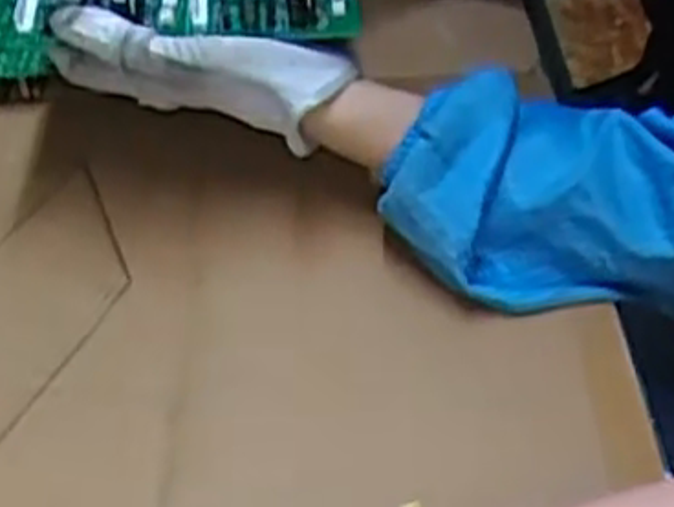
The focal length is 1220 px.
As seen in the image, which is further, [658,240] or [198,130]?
[198,130]

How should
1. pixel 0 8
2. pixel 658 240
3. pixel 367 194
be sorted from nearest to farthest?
pixel 658 240, pixel 367 194, pixel 0 8

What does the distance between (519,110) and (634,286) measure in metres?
0.102

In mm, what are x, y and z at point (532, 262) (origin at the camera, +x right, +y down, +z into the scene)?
(94, 4, 594)

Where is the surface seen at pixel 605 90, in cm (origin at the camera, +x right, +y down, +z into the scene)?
(20.8, -12.7, 94.3)

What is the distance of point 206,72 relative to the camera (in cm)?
59.7

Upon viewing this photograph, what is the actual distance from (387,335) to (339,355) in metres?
0.025

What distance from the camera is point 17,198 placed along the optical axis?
699 mm

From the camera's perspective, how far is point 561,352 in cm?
59.9

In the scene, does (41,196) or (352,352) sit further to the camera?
(41,196)

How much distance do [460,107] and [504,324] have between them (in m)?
0.107

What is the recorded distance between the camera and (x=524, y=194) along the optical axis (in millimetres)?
582

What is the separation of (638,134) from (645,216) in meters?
0.043

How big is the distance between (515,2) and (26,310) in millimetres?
462

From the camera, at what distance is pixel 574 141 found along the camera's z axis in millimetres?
603

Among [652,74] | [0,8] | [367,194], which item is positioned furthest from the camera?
[652,74]

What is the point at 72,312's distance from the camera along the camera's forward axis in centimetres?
59.0

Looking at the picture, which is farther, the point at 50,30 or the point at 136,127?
the point at 136,127

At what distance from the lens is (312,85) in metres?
0.606

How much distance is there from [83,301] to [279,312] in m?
0.096

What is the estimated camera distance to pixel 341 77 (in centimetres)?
61.3

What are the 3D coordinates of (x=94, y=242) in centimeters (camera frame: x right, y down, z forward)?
(-12.7, -0.6, 64.0)

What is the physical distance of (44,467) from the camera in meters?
0.522
